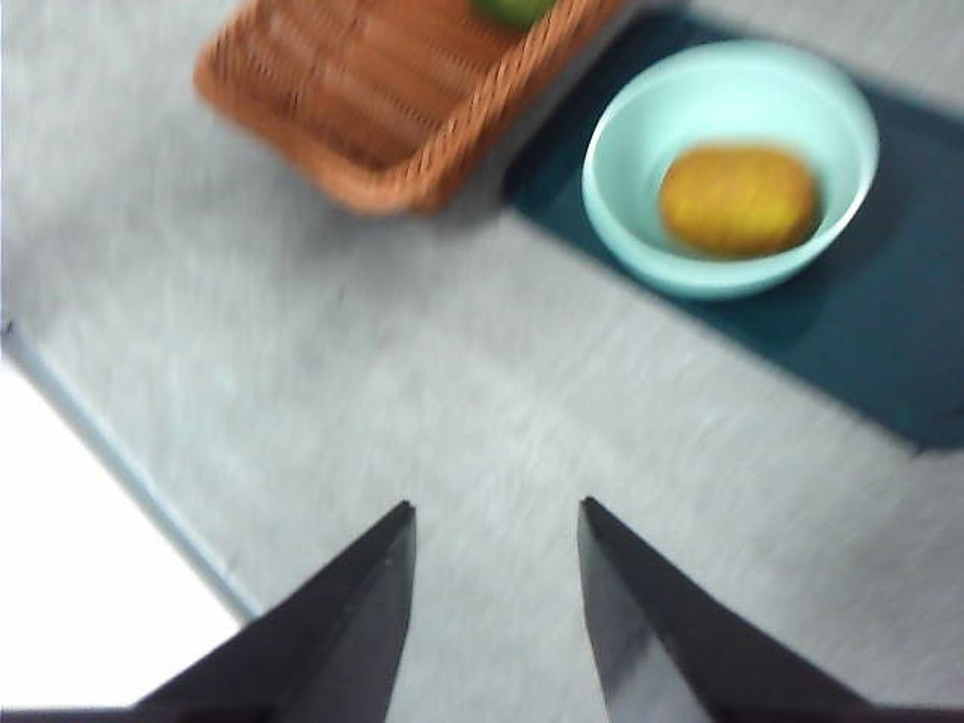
The bowl at pixel 741,91 stays where it is. Does the brown wicker basket at pixel 383,97 need to be moved left or right to reach it?
=> right
Which vertical direction in image space decreases the gripper's distance from the brown wicker basket at pixel 383,97?
=> up
